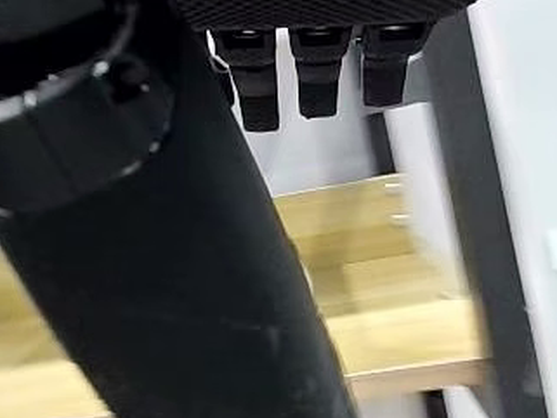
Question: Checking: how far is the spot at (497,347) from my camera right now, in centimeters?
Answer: I'd estimate 28.4 cm.

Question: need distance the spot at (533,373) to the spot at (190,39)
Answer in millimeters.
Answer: Best guess: 281 mm.

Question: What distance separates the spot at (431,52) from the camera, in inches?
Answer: Roughly 10.5 in from the viewpoint.

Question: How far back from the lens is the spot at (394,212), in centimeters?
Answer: Somewhere near 55.3 cm.

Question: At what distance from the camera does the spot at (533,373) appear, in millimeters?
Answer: I'd estimate 282 mm.

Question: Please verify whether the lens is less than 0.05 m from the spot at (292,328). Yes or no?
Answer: No

